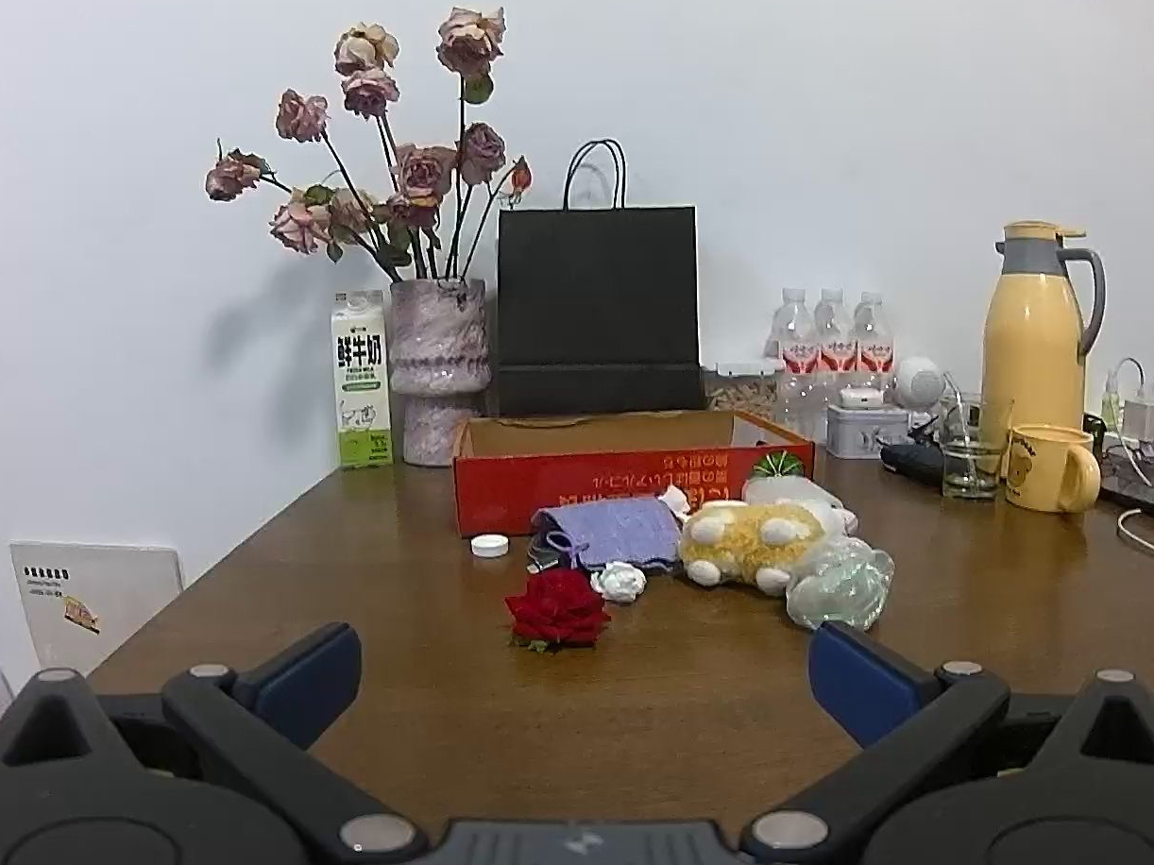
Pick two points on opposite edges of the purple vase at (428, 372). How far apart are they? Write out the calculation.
True span: about 13.0 cm
Edge pixels: (390, 372), (490, 372)
Apparent span = 490 - 390 = 100 px
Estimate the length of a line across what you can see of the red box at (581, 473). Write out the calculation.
True span: about 32.1 cm
Edge pixels: (454, 478), (812, 464)
Apparent span = sqrt((812 - 454)^2 + (478 - 464)^2) = 358 px
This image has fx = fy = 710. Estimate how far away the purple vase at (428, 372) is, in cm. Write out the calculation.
Distance = focal length * true span / apparent span = 710 * 13.0 / 100 = 92.3 cm
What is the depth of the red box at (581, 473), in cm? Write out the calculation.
Distance = focal length * true span / apparent span = 710 * 32.1 / 358 = 63.7 cm
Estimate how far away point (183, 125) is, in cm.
90.0
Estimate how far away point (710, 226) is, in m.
0.955
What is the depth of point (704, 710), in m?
0.333
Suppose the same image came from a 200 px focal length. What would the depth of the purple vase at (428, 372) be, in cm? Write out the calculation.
Distance = focal length * true span / apparent span = 200 * 13.0 / 100 = 26.0 cm
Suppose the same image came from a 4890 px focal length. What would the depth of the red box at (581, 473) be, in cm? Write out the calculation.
Distance = focal length * true span / apparent span = 4890 * 32.1 / 358 = 438.5 cm
